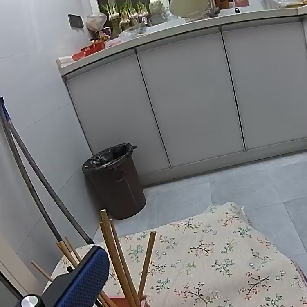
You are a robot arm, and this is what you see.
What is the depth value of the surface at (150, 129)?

~129.3 cm

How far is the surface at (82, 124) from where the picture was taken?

~133.6 cm

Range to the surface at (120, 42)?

~153.7 cm

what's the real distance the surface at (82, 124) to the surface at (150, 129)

~37.6 cm

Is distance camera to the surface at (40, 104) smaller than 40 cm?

Nope

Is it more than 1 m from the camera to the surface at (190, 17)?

Yep

